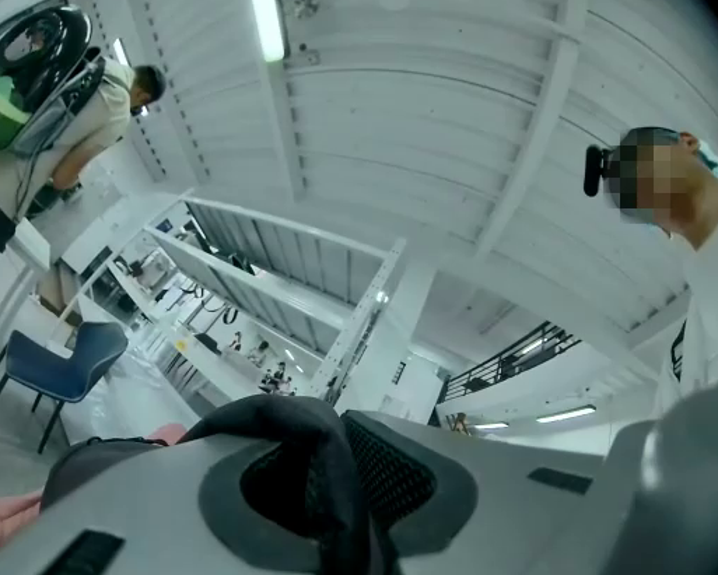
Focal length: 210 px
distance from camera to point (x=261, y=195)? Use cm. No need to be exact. Approximately 250 centimeters
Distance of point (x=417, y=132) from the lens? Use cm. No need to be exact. Approximately 142 centimeters
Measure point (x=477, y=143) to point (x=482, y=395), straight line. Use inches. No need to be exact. Approximately 189 inches
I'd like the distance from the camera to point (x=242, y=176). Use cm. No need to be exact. Approximately 253 centimeters
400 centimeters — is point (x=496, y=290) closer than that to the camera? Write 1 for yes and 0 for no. 1
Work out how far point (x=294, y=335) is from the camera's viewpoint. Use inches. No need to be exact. Approximately 53 inches
